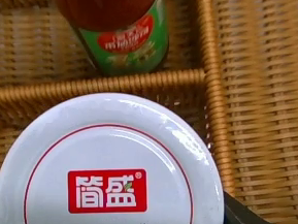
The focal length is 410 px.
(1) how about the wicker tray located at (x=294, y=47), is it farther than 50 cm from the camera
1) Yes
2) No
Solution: 2) No
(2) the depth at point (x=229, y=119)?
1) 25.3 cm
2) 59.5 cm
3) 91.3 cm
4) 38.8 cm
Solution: 1) 25.3 cm
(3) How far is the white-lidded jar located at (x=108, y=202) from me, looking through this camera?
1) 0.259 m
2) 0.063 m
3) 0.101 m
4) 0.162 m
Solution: 3) 0.101 m
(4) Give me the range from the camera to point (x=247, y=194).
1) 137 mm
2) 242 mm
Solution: 2) 242 mm
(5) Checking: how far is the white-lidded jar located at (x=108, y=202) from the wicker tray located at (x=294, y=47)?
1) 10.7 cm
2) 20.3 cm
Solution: 2) 20.3 cm
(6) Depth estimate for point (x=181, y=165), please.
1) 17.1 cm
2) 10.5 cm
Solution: 2) 10.5 cm
